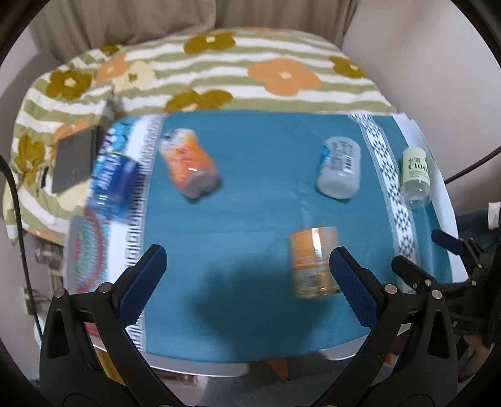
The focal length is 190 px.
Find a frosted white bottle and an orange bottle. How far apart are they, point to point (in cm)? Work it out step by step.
Frosted white bottle: pixel (340, 167), depth ≈ 22.8 cm
Orange bottle: pixel (191, 166), depth ≈ 22.0 cm
Offset across the image ≈ 18.6 cm
Depth offset = 22.8 − 22.0 = 0.8 cm
Distance = √(offset across the image² + depth offset²) = √(18.6² + 0.8²) = 18.6 cm
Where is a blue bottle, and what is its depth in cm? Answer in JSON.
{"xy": [114, 180], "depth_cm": 20.9}
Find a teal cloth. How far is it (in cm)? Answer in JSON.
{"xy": [257, 194], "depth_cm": 27.2}
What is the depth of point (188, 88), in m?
0.624
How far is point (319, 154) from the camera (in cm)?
30.4
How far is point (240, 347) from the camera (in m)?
0.187
